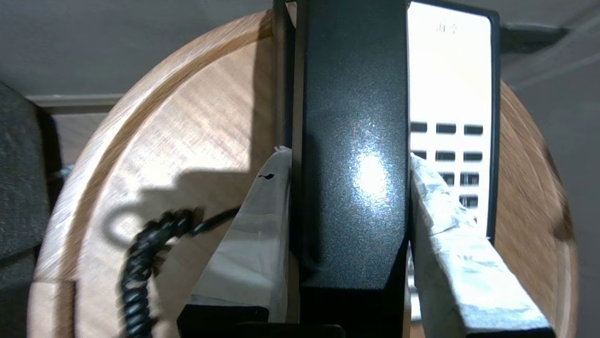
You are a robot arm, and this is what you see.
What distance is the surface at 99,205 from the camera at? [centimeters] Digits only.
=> 21.0
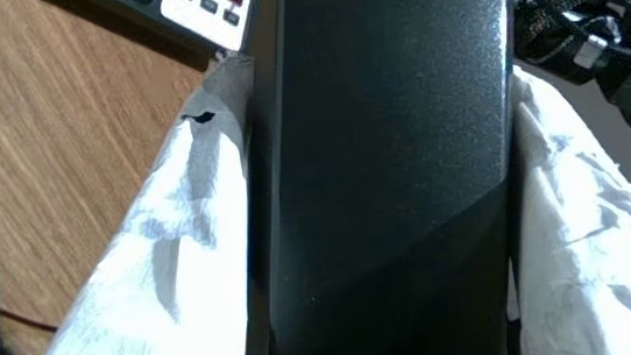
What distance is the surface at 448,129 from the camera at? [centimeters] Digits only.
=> 11.6
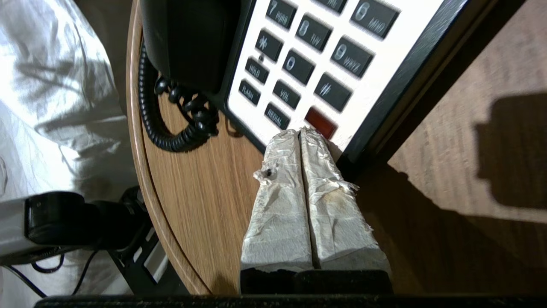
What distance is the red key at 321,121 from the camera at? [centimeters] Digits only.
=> 11.7
